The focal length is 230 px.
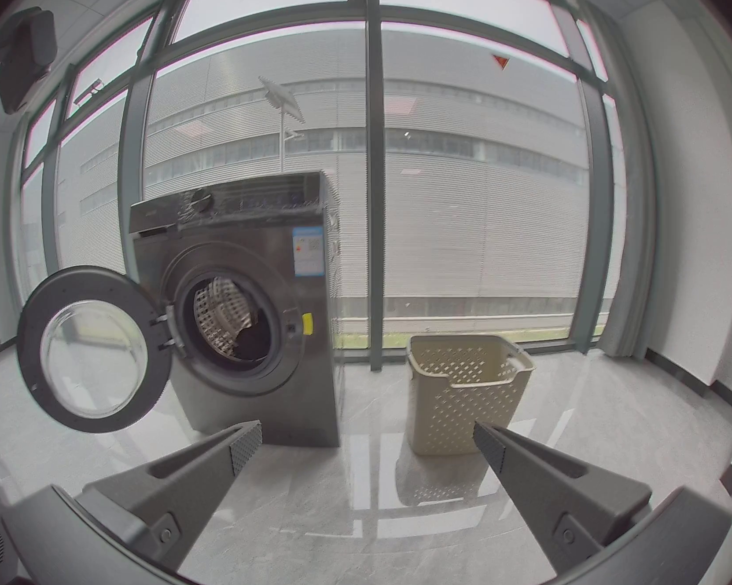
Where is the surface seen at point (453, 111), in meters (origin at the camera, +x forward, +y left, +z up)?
(0.943, -0.436, 0.918)

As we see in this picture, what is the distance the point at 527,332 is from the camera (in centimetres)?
132.2

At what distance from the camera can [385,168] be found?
3.234ft

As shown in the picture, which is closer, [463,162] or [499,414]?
[499,414]

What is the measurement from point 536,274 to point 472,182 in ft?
2.171

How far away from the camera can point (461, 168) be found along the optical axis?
1015 mm

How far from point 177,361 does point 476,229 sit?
1.381 metres

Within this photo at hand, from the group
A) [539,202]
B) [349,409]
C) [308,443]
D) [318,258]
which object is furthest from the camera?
[539,202]

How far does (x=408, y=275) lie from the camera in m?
1.139

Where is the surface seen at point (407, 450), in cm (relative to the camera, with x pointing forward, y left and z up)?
(67.8, -14.7, -54.2)

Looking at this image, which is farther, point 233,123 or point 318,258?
point 233,123

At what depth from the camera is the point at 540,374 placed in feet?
3.441

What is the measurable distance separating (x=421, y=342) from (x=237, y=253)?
25.44 inches

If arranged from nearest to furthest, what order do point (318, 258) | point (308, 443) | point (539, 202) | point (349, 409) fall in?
1. point (318, 258)
2. point (308, 443)
3. point (349, 409)
4. point (539, 202)

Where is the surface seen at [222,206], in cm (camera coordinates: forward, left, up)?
(46.8, 33.5, 20.7)

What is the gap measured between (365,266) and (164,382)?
96.1 centimetres

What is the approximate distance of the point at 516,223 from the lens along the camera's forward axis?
1.096 metres

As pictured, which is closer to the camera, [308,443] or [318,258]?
[318,258]

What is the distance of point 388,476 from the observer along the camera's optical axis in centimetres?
57.8

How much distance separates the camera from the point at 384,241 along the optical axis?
1.017 meters

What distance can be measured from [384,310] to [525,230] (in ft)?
2.993

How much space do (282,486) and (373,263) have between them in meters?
0.922

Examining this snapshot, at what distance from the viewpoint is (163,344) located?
1.663ft
